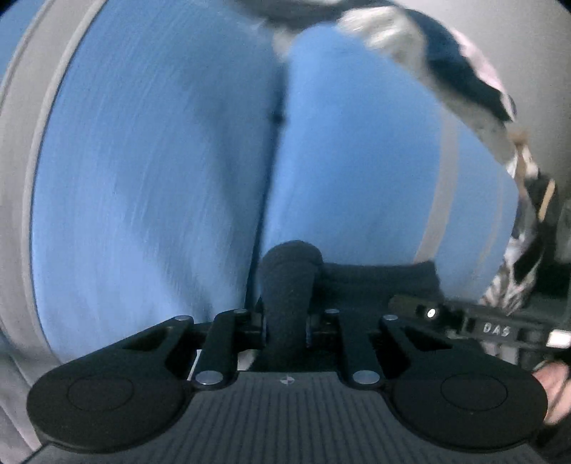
Estimate the camera's range to the point at (321,18). Report lengths in centimetres. Just the number.
25.7
So how far away from us is the point at (135,119) in this picture (centimetres)? Just the number.
14.0
Checking: how far is the point at (99,321) from the point at (135,119) (centimetres)? Just the number.
15.7
Give me the range from the camera to the point at (240,157). Report lengths in centimetres. Just the number.
20.5
Which is farther from the spot the photo was taken from, the point at (326,228) or the point at (146,38)?
point at (326,228)
